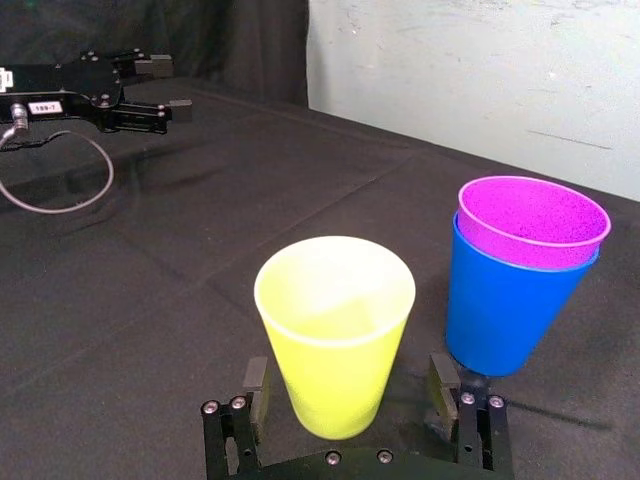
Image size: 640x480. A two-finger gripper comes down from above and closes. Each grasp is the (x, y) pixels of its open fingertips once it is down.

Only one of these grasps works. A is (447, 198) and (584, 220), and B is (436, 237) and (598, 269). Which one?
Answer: B

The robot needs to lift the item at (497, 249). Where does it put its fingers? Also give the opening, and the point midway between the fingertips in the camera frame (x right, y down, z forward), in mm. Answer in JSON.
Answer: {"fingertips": [[429, 233], [612, 285]], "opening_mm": 85, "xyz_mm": [94, 5, 195]}

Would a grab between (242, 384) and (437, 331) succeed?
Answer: Yes

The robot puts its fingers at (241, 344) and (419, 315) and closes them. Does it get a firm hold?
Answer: Yes

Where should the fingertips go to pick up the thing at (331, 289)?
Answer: [[239, 330], [431, 332]]

